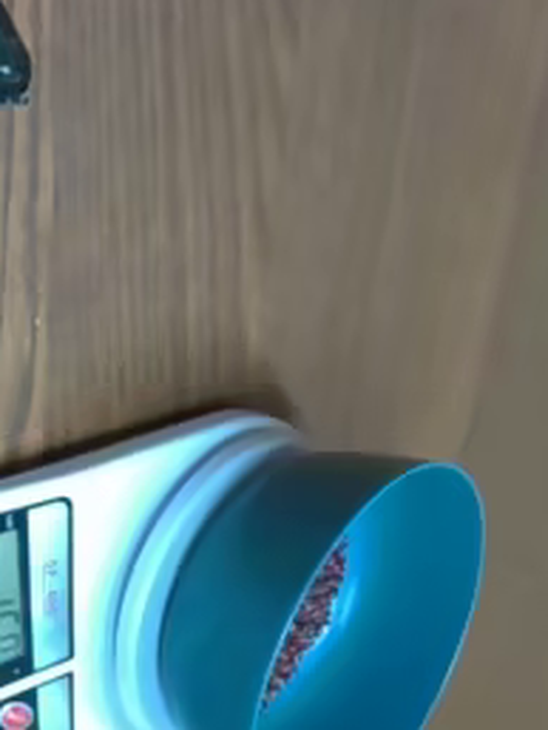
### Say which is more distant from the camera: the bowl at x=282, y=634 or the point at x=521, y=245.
The point at x=521, y=245.

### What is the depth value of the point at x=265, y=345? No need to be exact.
Roughly 42 centimetres.

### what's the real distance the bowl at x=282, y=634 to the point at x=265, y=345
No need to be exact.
Roughly 16 centimetres.

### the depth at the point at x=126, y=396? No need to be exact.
Roughly 35 centimetres.

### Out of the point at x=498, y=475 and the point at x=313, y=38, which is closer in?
The point at x=313, y=38.

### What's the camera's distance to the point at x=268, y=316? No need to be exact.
Roughly 41 centimetres.

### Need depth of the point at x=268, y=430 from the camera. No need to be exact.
Roughly 38 centimetres.

